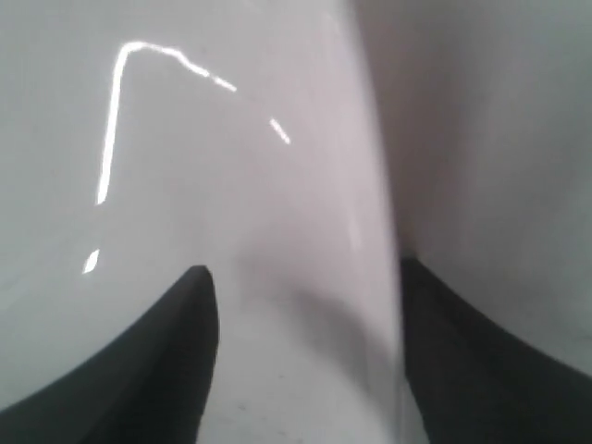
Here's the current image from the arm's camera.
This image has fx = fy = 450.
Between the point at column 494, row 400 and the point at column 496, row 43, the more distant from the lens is the point at column 496, row 43.
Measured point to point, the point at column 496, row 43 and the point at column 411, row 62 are 1.8 cm apart.
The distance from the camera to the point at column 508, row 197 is 11.1 cm.
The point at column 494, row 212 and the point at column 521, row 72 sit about 3.3 cm from each other.
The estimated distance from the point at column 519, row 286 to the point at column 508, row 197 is 2.3 cm.
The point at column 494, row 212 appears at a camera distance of 11.3 cm.
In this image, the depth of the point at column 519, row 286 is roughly 11.6 cm.
